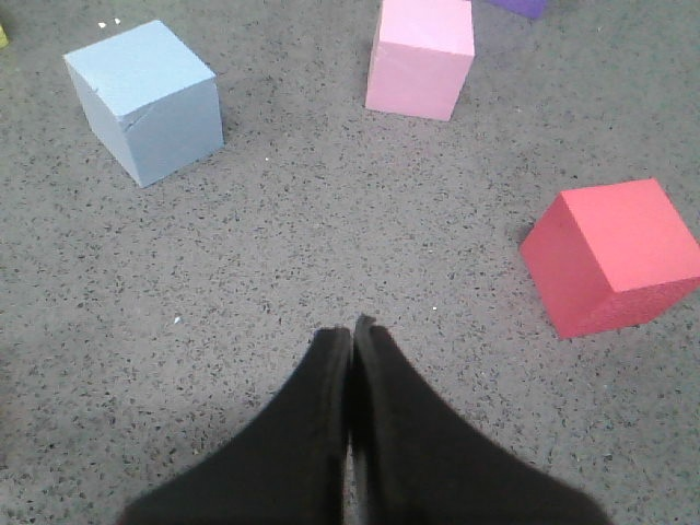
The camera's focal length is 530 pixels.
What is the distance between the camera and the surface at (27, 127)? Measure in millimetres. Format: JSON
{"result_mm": 343}

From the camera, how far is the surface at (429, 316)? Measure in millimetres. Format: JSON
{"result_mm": 305}

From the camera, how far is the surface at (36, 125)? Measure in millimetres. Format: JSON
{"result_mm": 345}

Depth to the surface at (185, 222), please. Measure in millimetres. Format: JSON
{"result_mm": 319}

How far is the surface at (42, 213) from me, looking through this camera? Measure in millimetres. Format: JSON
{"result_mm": 311}

